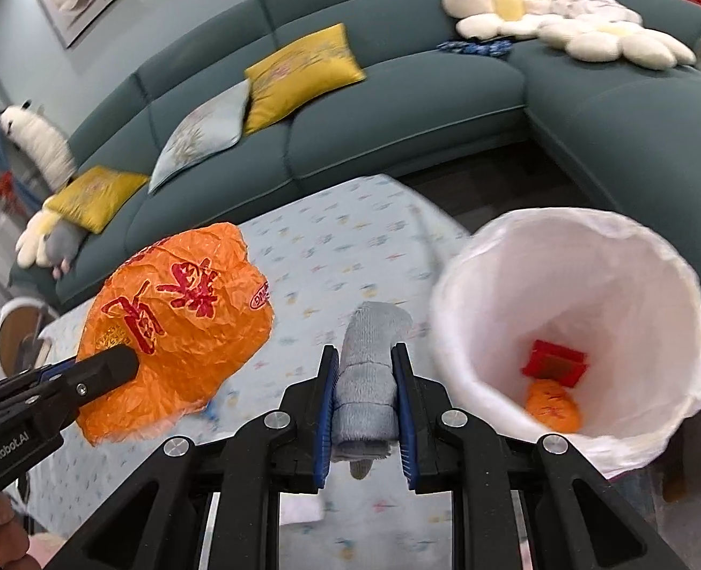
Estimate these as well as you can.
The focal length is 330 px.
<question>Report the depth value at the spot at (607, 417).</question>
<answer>roughly 11.5in</answer>
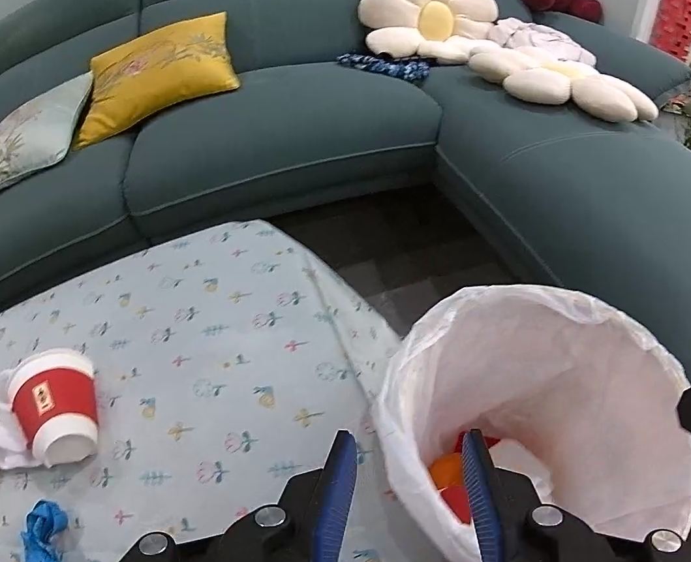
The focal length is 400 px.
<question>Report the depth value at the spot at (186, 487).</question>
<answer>roughly 9.2in</answer>
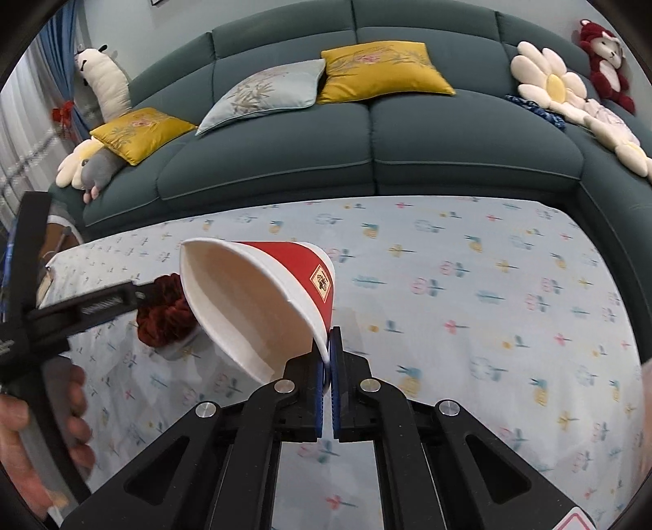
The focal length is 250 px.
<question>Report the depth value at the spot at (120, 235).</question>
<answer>roughly 13.2in</answer>
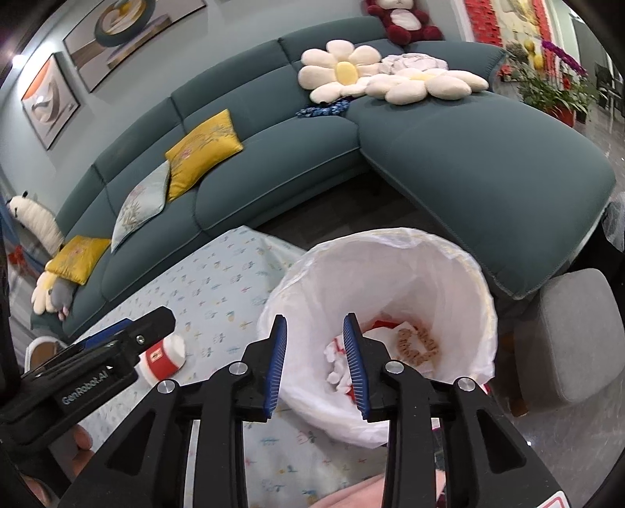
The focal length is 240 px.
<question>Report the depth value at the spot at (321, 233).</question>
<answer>roughly 42.3in</answer>
